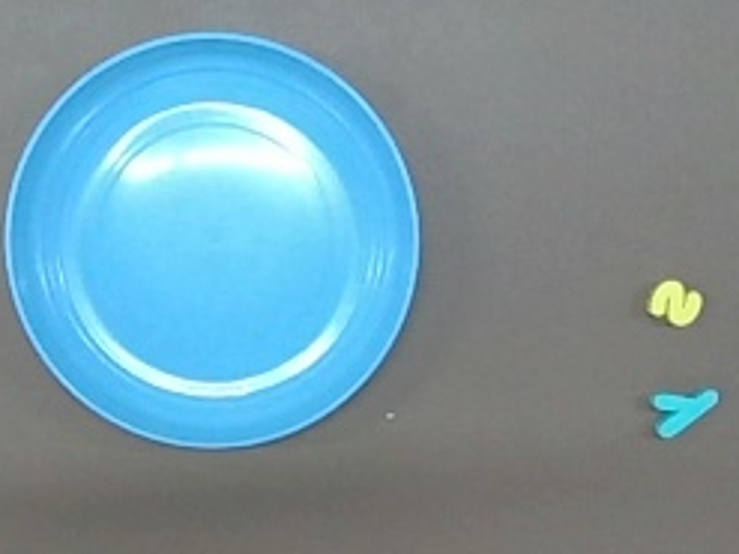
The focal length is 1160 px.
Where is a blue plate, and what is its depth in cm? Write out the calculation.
Pixel: (213, 205)
Edges: (212, 34), (212, 447)
Span in pixels = 447 - 34 = 413 px
Physical span ≈ 19.7 cm
Depth = focal length · physical span / span in pixels = 1160 · 19.7 / 413 = 55.3 cm
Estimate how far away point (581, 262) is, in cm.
58.0
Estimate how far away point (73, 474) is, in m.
0.592
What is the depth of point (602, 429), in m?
0.590
